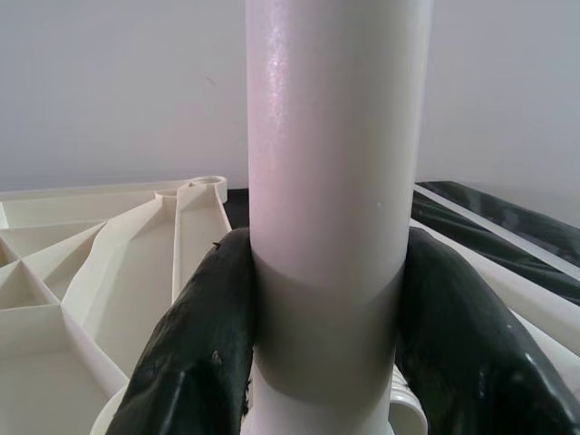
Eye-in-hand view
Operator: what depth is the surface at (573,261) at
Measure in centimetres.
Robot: 31 centimetres
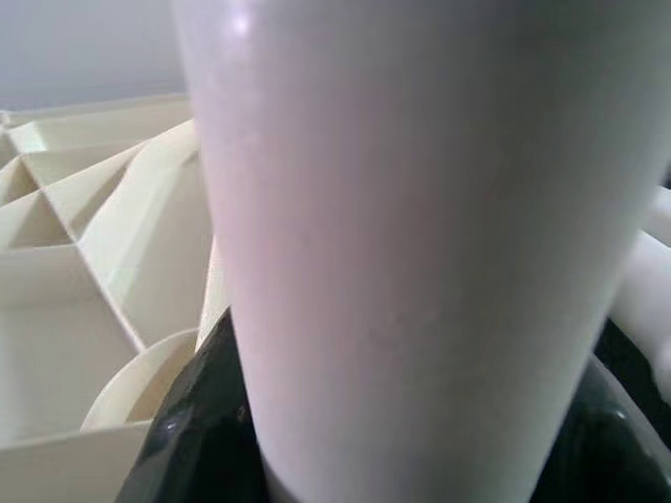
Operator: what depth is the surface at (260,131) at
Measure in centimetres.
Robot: 5 centimetres
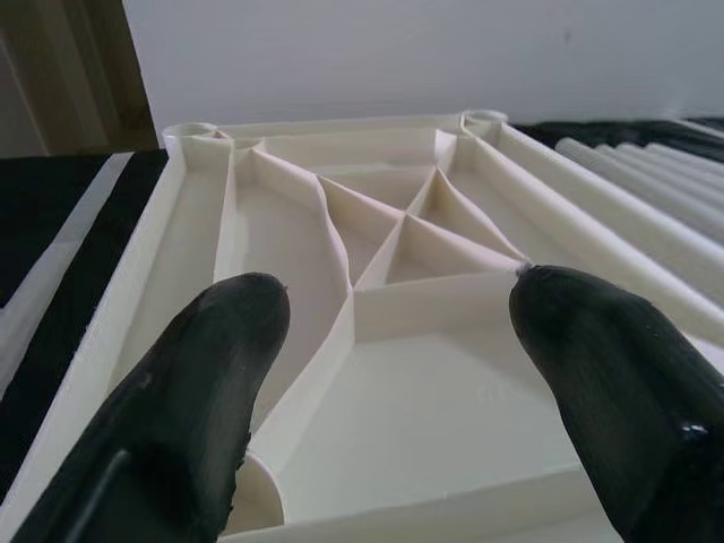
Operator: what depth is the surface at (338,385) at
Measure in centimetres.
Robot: 18 centimetres
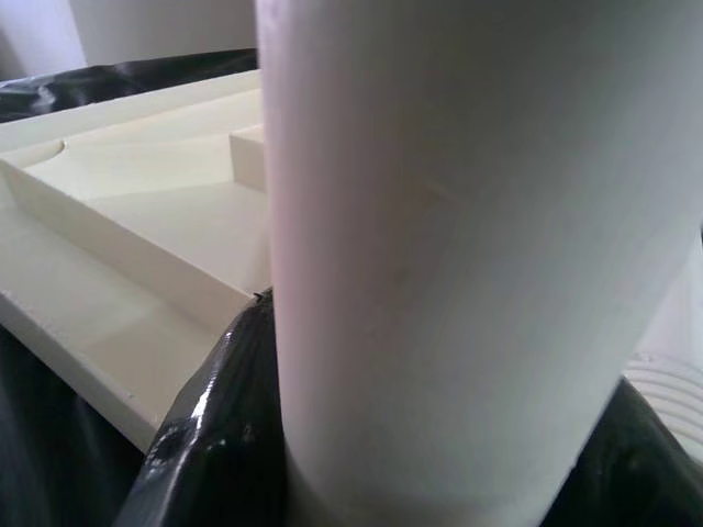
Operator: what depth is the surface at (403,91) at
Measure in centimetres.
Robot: 5 centimetres
